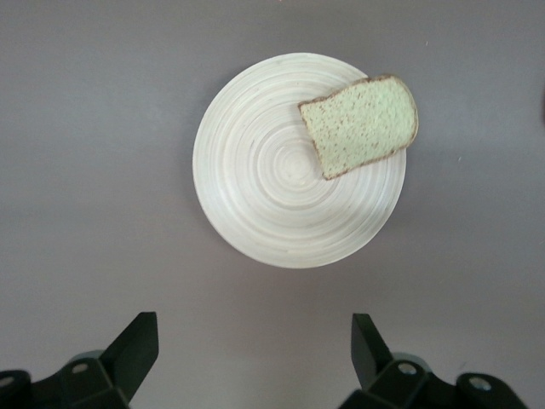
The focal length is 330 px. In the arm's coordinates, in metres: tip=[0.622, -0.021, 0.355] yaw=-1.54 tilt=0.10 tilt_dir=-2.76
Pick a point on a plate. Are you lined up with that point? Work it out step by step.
Plate: pixel (272, 195)
Going straight down, the gripper lands at: (260, 208)
Gap right in the image ≈ 0.020 m
Gap up in the image ≈ 0.018 m
Image right, in the arm's axes = (cos(yaw), sin(yaw)) = (cos(-1.54), sin(-1.54)) = (0.031, -1.000)
Image up, in the arm's axes = (-sin(yaw), cos(yaw)) = (1.000, 0.031)
Move = gap right × image right + gap up × image up = 0.020 × (0.031, -1.000) + 0.018 × (1.000, 0.031) = (0.019, -0.019) m
Target = tip + move = (0.622, -0.021) + (0.019, -0.019) = (0.641, -0.040) m
Length of the move = √(0.019² + (-0.019)²) = 0.027 m
Lined up (within 0.02 m)? 0.027 ≥ 0.02, so no
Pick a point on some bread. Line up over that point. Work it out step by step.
Bread: pixel (362, 125)
Going straight down, the gripper lands at: (260, 208)
Gap right in the image ≈ 0.142 m
Gap up in the image ≈ 0.117 m
Image right, in the arm's axes = (cos(yaw), sin(yaw)) = (cos(-1.54), sin(-1.54)) = (0.031, -1.000)
Image up, in the arm's axes = (-sin(yaw), cos(yaw)) = (1.000, 0.031)
Move = gap right × image right + gap up × image up = 0.142 × (0.031, -1.000) + 0.117 × (1.000, 0.031) = (0.121, -0.138) m
Target = tip + move = (0.622, -0.021) + (0.121, -0.138) = (0.743, -0.159) m
Length of the move = √(0.121² + (-0.138)²) = 0.184 m
Already lined up (within 0.02 m)? 0.184 ≥ 0.02, so no
